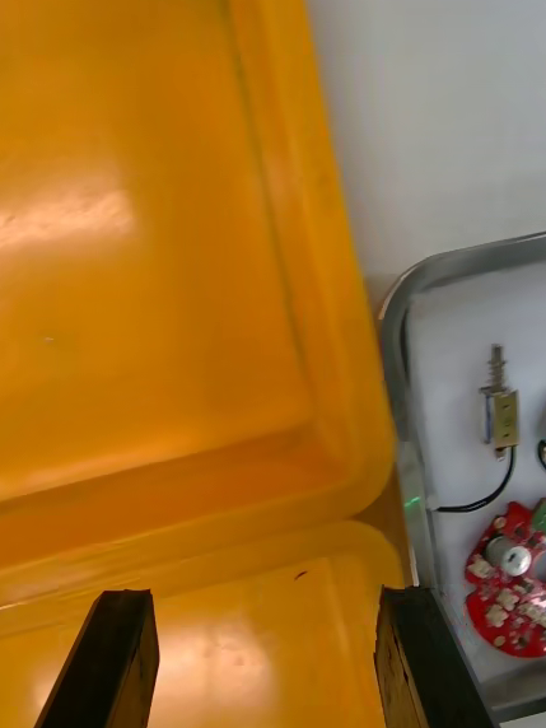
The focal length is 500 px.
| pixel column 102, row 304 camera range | 0.242 metres |
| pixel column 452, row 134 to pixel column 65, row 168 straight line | 0.189 metres |
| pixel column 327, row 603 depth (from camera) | 0.281 metres |
